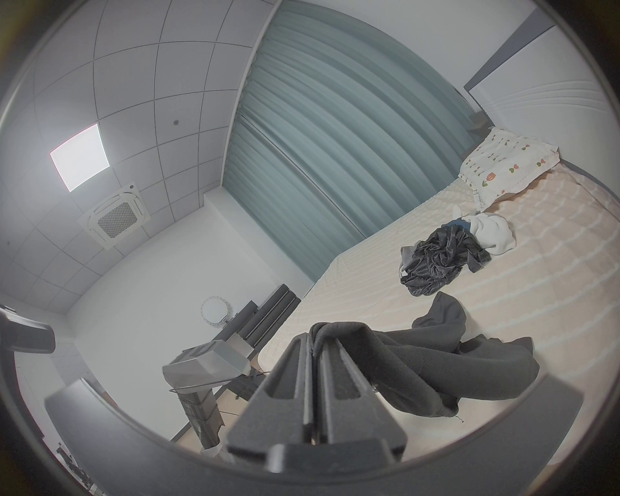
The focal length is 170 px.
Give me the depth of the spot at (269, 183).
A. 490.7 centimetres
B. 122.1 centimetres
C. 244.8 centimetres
C. 244.8 centimetres
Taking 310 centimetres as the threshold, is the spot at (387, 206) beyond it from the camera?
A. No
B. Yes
A. No
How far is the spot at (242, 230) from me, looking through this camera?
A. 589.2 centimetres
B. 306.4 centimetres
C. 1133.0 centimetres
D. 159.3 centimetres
B. 306.4 centimetres
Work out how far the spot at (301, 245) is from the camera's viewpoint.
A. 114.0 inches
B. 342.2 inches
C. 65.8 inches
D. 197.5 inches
A. 114.0 inches
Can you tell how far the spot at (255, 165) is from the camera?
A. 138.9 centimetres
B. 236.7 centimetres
B. 236.7 centimetres
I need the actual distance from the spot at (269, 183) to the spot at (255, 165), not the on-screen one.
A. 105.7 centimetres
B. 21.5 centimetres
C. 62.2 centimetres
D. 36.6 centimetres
D. 36.6 centimetres
